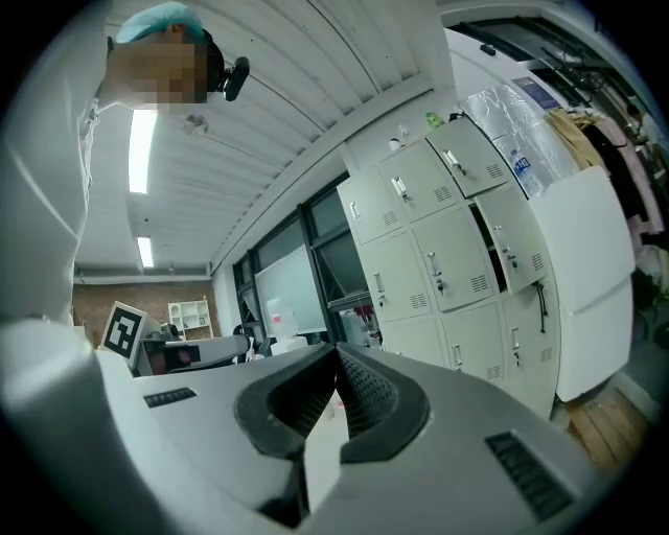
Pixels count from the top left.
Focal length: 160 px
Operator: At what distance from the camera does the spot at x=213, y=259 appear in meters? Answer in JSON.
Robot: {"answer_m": 3.5}
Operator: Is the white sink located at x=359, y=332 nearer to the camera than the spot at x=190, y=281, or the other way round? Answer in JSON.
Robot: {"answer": null}
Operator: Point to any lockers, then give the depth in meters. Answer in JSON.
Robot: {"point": [438, 240], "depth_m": 0.7}
